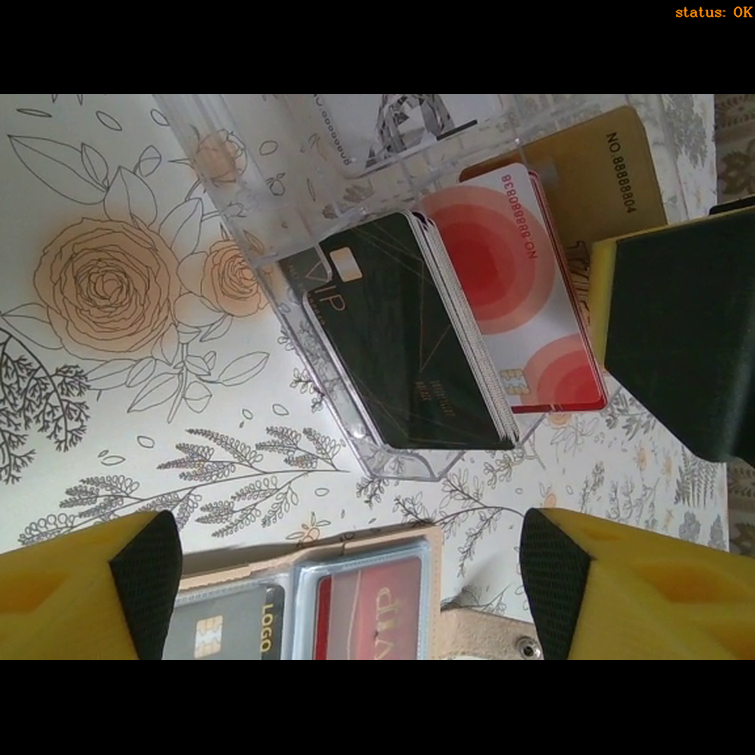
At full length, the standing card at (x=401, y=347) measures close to eight centimetres.
